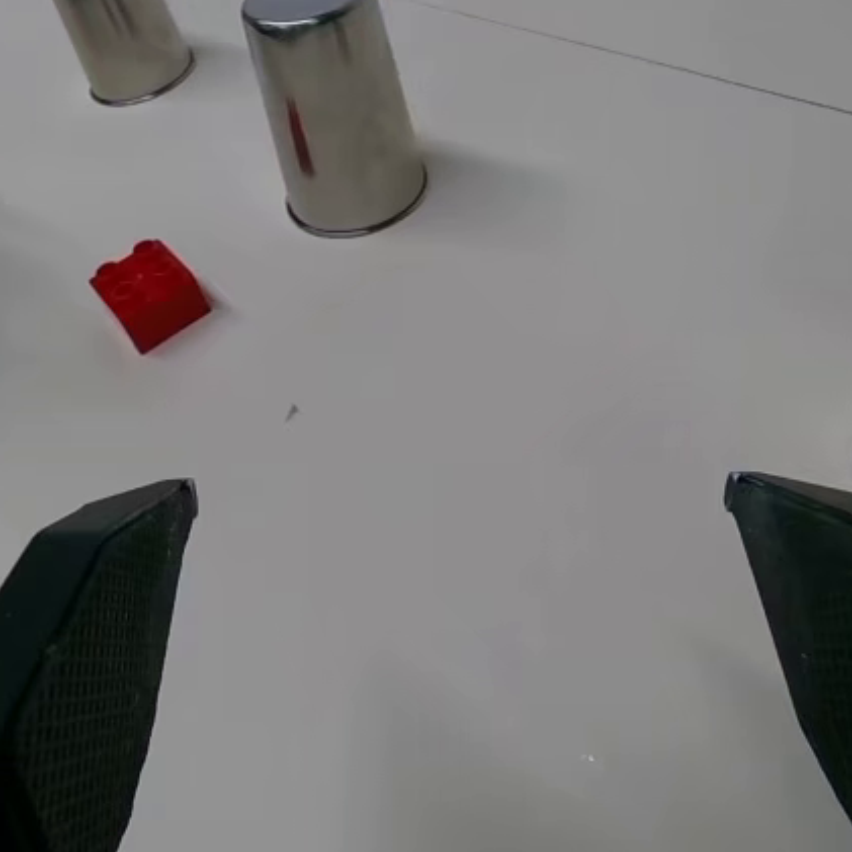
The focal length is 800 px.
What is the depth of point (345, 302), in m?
0.288
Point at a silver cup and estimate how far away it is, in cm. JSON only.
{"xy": [314, 21], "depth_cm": 25.2}
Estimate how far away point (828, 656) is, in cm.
8.0
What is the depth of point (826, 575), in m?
0.080
